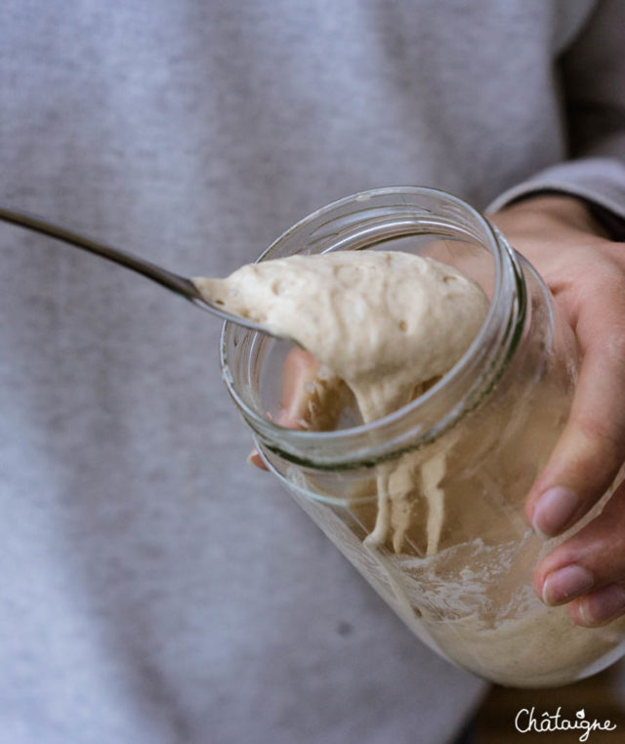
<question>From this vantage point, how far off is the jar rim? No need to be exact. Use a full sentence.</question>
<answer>The distance from the camera to the jar rim is 26cm.</answer>
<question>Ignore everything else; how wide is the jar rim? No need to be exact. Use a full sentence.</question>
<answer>The real width of the jar rim is roughly 8cm.</answer>
